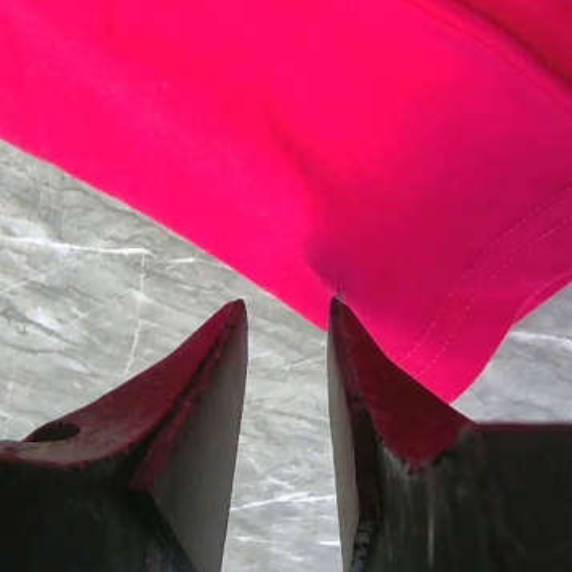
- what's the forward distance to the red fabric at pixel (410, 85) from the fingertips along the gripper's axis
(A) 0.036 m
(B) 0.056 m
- A
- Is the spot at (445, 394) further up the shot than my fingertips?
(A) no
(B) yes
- A
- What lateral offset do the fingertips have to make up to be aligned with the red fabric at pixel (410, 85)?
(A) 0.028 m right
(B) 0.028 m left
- A
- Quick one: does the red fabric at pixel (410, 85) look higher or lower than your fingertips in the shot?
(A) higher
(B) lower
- A
